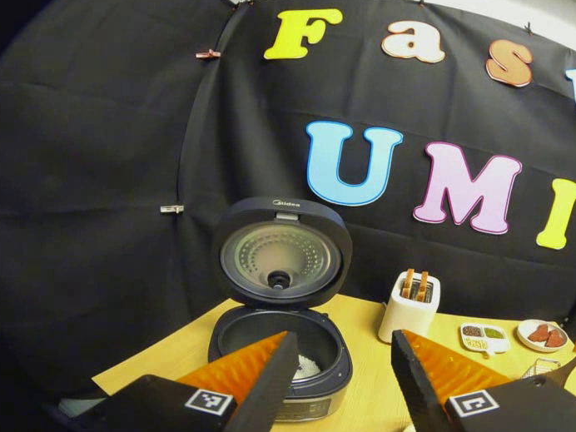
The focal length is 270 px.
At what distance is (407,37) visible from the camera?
73.2 centimetres

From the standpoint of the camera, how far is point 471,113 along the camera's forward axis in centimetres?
69.0

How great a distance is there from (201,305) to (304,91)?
1055 millimetres

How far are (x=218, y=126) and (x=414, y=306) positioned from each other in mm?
1002

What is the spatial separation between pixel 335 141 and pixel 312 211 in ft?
1.915

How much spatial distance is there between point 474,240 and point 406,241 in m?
0.245

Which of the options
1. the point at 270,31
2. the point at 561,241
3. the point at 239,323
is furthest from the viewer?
the point at 270,31

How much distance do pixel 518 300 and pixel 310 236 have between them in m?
0.933

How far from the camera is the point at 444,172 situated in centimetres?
75.9

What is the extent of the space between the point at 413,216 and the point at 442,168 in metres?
0.208

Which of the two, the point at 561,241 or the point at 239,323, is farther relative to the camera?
the point at 561,241

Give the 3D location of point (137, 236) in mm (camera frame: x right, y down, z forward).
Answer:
(-559, 83, 870)

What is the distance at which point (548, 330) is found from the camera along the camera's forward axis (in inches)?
18.68

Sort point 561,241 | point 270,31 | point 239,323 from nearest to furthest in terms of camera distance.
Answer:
point 239,323
point 561,241
point 270,31

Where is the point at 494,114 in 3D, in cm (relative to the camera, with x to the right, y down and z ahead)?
(67.4, -40.7, 65.4)

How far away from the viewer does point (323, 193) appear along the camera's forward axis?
917 millimetres

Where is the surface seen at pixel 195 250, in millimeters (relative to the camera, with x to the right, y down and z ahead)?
(-390, 159, 1059)

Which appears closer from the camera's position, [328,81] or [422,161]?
[422,161]

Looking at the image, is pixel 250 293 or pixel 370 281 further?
pixel 370 281

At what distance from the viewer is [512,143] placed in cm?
64.1

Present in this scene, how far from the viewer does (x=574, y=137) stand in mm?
501

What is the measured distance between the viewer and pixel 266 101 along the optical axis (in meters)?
0.955

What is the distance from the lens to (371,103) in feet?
2.691
